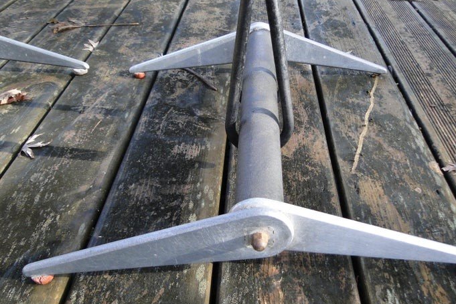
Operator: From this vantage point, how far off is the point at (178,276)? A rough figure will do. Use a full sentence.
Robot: From the lens, the point at (178,276) is about 0.56 m away.
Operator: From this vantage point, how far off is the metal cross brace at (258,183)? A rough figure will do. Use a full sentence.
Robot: From the lens, the metal cross brace at (258,183) is about 0.53 m away.
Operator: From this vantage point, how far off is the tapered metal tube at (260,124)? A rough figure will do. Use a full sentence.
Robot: From the lens, the tapered metal tube at (260,124) is about 0.60 m away.
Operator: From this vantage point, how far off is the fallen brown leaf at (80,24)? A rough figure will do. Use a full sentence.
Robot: From the lens, the fallen brown leaf at (80,24) is about 1.03 m away.
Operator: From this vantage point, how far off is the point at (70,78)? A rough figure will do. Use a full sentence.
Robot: From the lens, the point at (70,78) is about 0.86 m away.
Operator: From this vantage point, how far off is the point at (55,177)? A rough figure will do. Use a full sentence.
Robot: From the lens, the point at (55,177) is about 0.67 m away.
